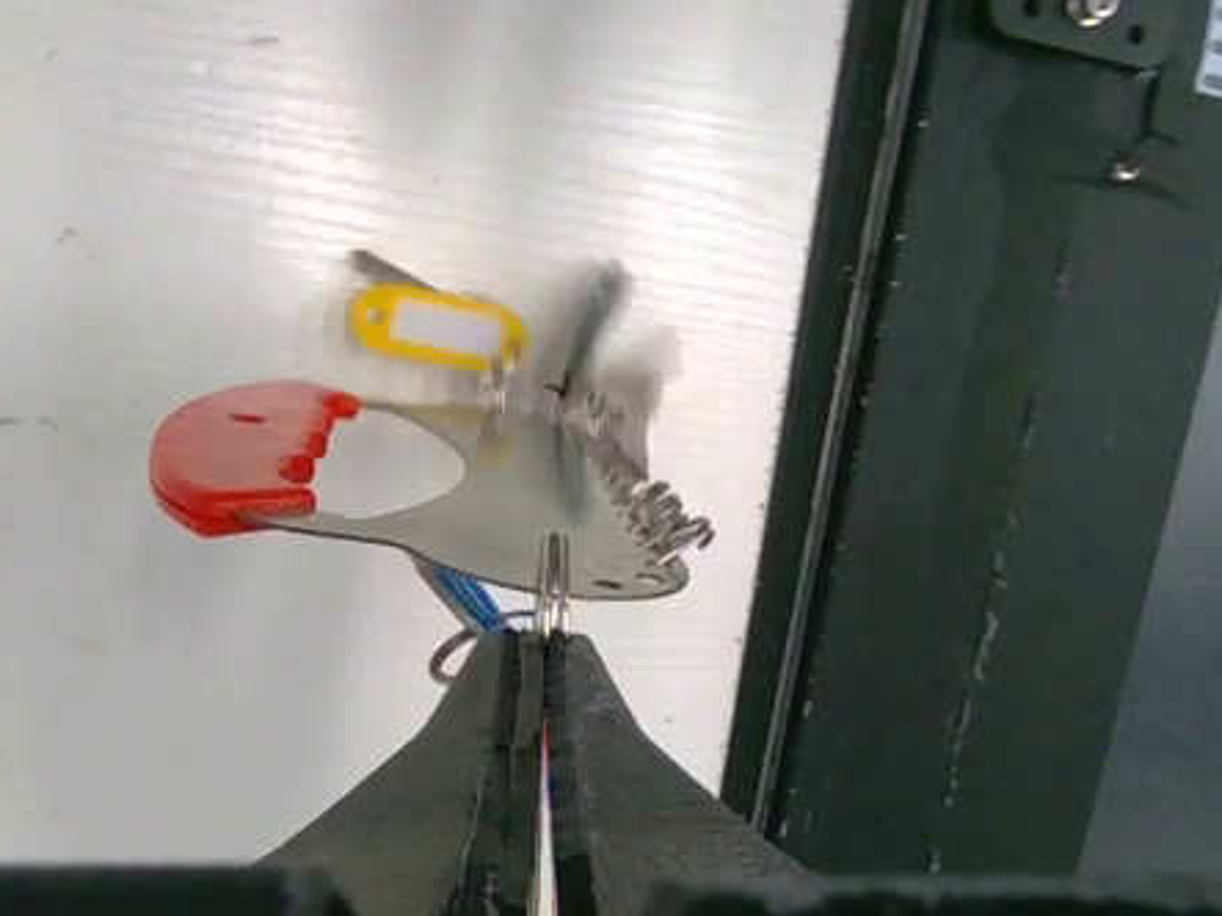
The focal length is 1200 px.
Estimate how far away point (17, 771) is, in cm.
34.6
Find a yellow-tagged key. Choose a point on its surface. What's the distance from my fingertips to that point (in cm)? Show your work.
Where the fingertips would meet: at (546, 661), depth ≈ 14.9 cm
Yellow-tagged key: at (417, 324), depth ≈ 34.5 cm
Ahead = object depth − fingertip depth = 34.5 − 14.9 = 19.6 cm
Right of the fingertips ≈ -3.9 cm
Down from the fingertips ≈ -7.3 cm
Total distance = √(ahead² + right² + down²) = √(19.6² + (-3.9)² + (-7.3)²) = 21.3 cm
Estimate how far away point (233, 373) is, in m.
0.336
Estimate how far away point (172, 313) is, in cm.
32.8
